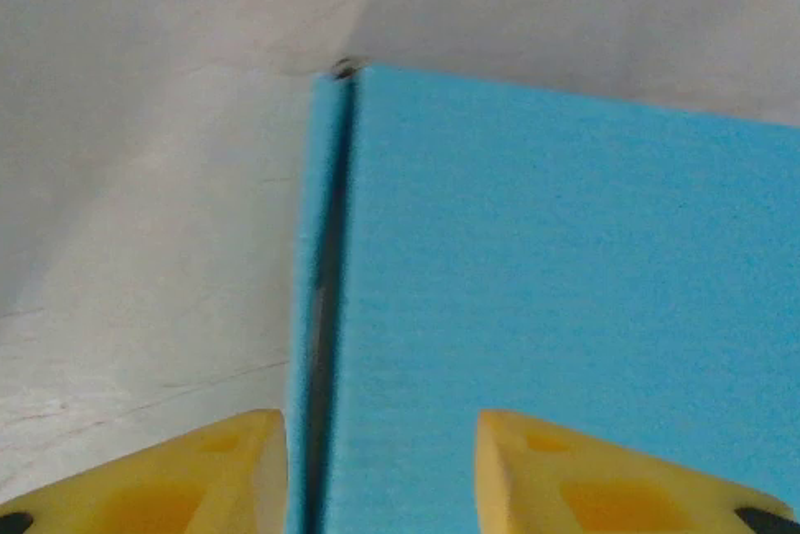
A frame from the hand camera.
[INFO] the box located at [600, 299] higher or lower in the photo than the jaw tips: higher
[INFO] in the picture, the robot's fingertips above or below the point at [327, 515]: above
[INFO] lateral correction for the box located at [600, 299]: right
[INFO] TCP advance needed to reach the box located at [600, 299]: 5.4 cm
